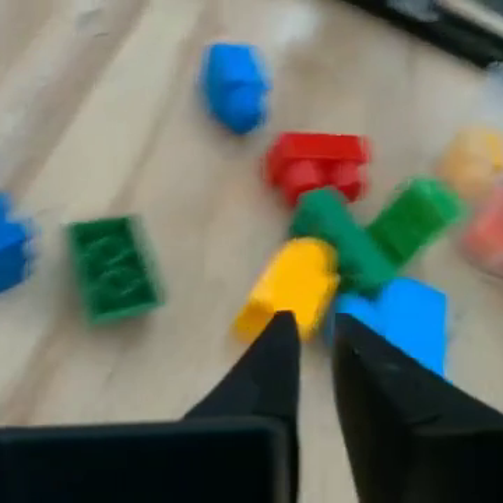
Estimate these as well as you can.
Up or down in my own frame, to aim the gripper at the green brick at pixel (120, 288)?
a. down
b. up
a
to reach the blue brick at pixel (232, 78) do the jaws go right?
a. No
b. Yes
a
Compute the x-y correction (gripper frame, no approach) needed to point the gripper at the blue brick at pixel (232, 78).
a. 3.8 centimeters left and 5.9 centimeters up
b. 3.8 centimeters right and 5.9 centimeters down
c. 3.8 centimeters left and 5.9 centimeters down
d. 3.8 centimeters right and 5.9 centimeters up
a
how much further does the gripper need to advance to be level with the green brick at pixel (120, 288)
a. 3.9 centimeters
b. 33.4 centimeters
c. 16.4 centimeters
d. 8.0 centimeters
d
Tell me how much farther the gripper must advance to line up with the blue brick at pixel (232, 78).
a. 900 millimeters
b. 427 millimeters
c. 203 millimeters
c
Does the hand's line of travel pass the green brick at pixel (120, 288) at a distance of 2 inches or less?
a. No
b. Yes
a
